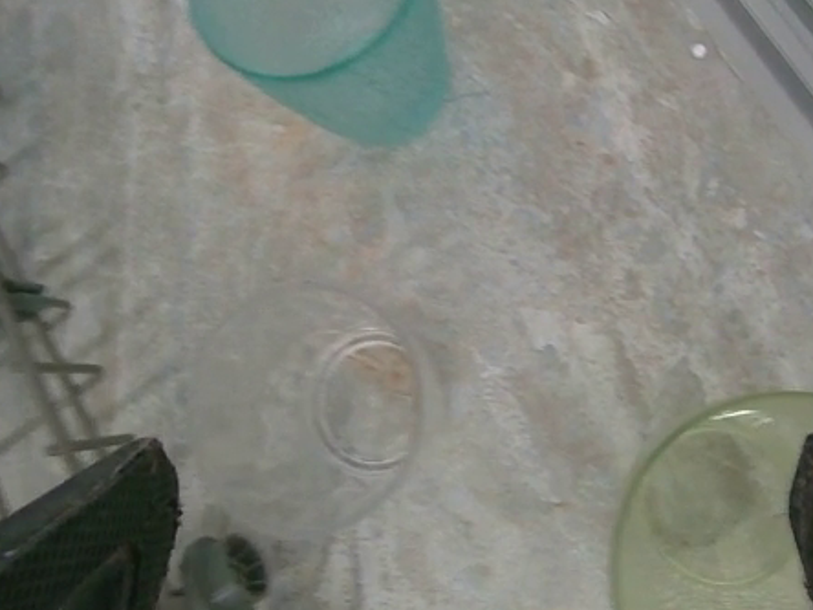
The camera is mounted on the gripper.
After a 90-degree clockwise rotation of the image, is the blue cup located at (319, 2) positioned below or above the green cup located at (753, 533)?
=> Above.
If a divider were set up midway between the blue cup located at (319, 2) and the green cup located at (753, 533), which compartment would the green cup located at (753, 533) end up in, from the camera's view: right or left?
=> Right.
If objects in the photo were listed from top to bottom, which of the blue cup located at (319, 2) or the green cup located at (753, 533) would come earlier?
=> The blue cup.
